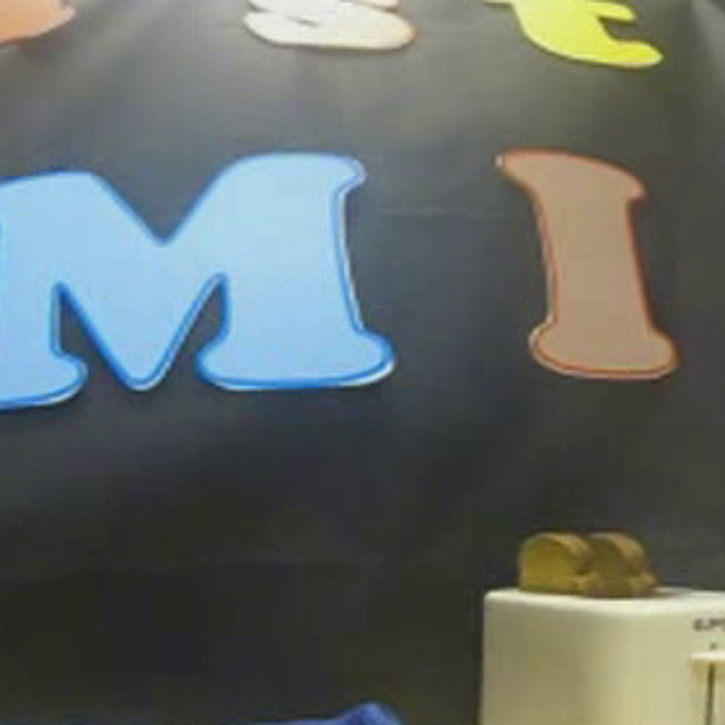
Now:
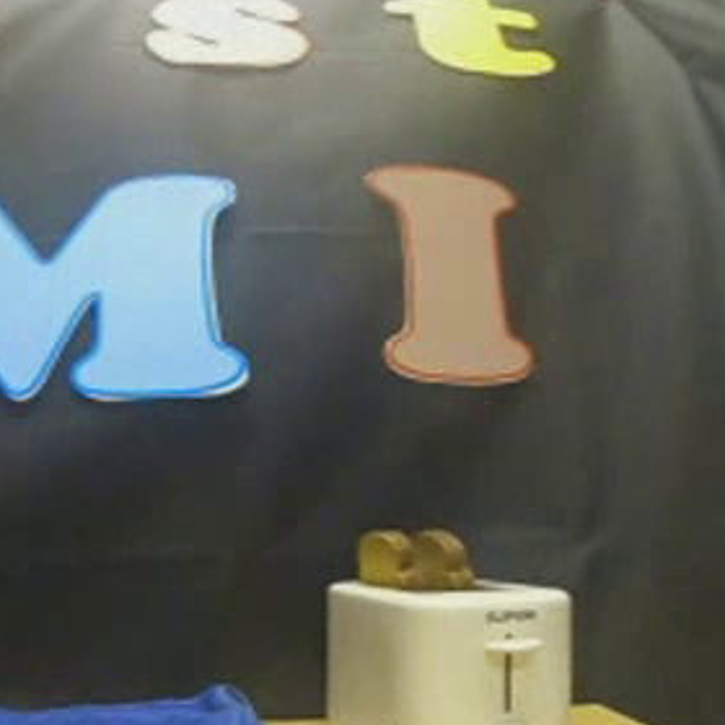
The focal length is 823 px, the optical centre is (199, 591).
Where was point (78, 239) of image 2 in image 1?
[197, 218]
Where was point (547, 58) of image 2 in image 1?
[651, 49]
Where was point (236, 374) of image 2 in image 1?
[381, 362]
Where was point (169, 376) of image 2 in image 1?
[307, 364]
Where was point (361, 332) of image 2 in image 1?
[502, 321]
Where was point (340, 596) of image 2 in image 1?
[501, 605]
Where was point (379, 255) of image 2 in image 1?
[516, 240]
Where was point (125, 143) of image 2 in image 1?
[237, 122]
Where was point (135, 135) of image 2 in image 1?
[247, 114]
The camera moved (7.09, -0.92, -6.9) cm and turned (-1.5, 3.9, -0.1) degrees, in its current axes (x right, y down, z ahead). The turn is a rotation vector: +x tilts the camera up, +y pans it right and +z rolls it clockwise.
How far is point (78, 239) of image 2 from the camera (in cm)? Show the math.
Same point in image 1: (197, 218)
Lens distortion: too large to triangulate
Depth ≈ 74.8 cm
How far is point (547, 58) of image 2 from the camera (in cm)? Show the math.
Same point in image 1: (651, 49)
Lens distortion: too large to triangulate
Depth ≈ 76.1 cm
